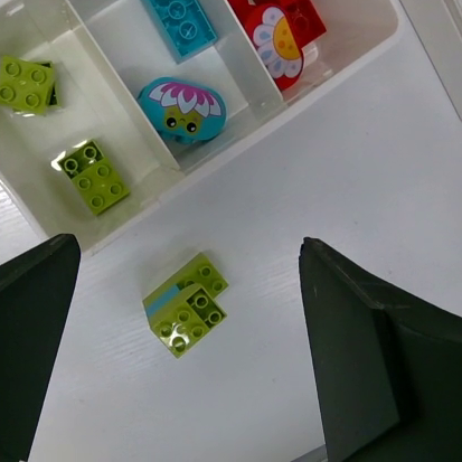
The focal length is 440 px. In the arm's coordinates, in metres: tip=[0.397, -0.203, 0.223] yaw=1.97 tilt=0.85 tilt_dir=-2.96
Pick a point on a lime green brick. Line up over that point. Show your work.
Lime green brick: pixel (86, 166)
Going straight down, the gripper lands at: (144, 214)
Gap right in the image ≈ -0.034 m
Gap up in the image ≈ 0.030 m
Image right, in the arm's axes = (cos(yaw), sin(yaw)) = (cos(1.97), sin(1.97)) = (-0.389, 0.921)
Image up, in the arm's axes = (-sin(yaw), cos(yaw)) = (-0.921, -0.389)
Move = gap right × image right + gap up × image up = -0.034 × (-0.389, 0.921) + 0.030 × (-0.921, -0.389) = (-0.014, -0.043) m
New position = tip + move = (0.397, -0.203) + (-0.014, -0.043) = (0.383, -0.246) m
Length of the move = √((-0.014)² + (-0.043)²) = 0.045 m
Already lined up (within 0.02 m)? 0.045 ≥ 0.02, so no
